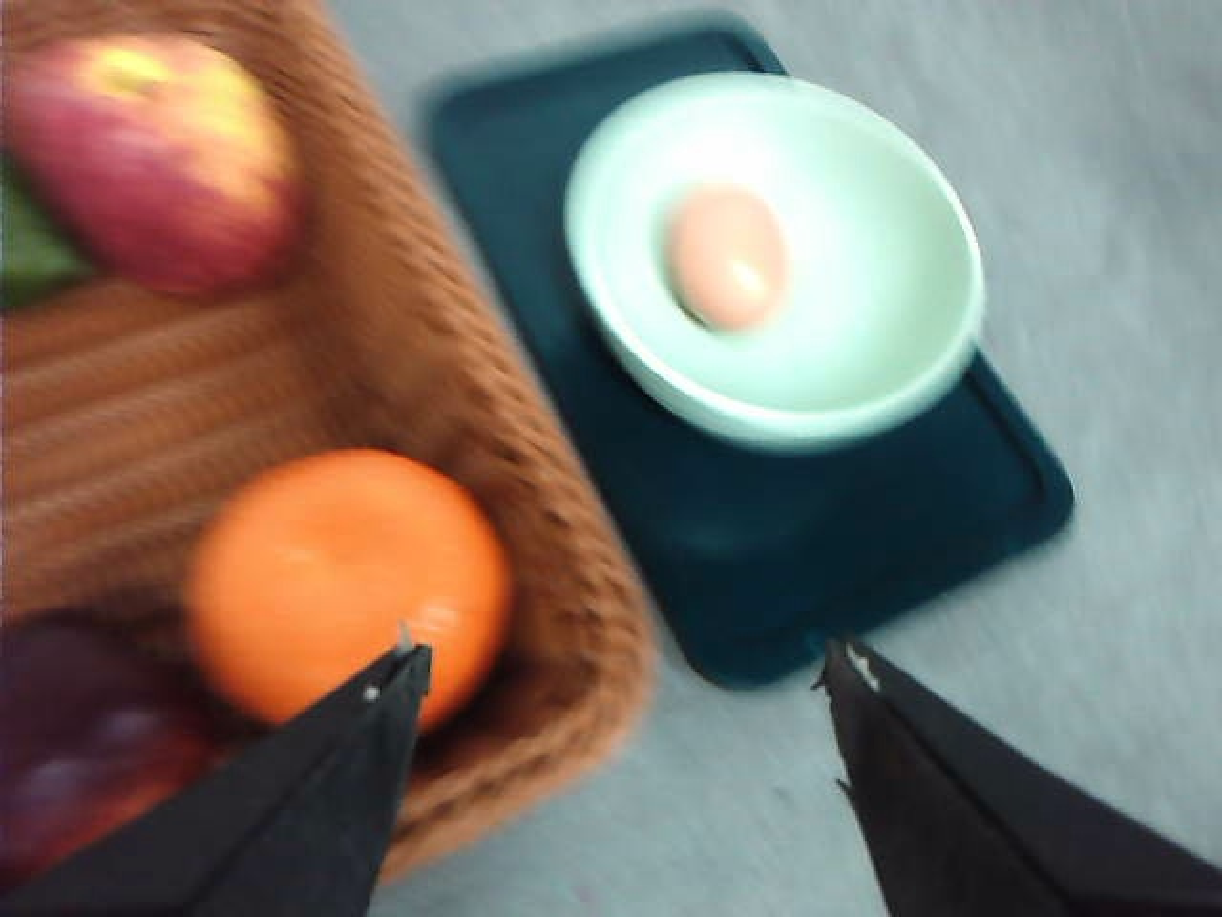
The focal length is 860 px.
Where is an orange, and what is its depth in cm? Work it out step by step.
Location: (340, 545)
Edges: (190, 579), (508, 595)
Size in the image = sqrt((508 - 190)**2 + (595 - 579)**2) = 318 px
True size ~ 8.0 cm
Distance = focal length * true size / size in the image = 860 * 8.0 / 318 = 21.6 cm
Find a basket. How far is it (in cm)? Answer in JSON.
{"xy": [146, 400], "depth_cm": 28.6}
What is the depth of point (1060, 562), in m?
0.326
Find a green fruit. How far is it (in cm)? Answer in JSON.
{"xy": [41, 262], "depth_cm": 26.6}
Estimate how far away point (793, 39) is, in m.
0.423
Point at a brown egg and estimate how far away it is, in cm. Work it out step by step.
Location: (728, 247)
Edges: (728, 186), (728, 329)
Size in the image = 329 - 186 = 143 px
True size ~ 5.7 cm
Distance = focal length * true size / size in the image = 860 * 5.7 / 143 = 34.3 cm
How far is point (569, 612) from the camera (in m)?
0.234
